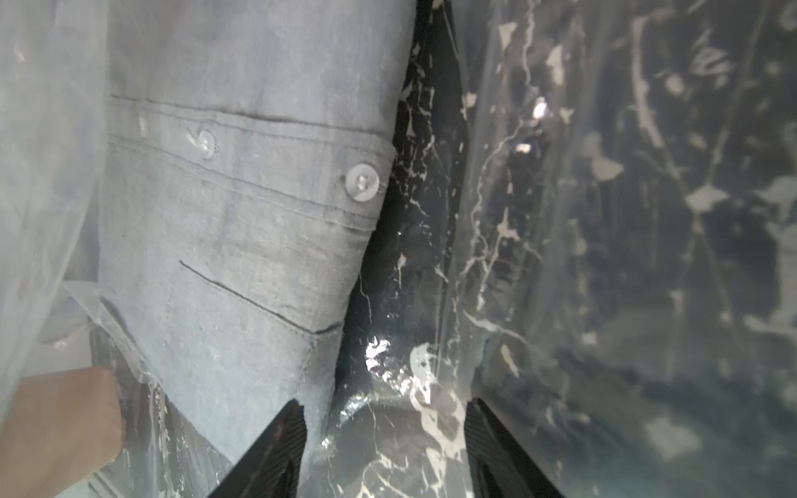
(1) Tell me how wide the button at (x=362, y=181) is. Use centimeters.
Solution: approximately 1.3 centimeters
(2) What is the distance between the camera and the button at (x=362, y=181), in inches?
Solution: approximately 3.9 inches
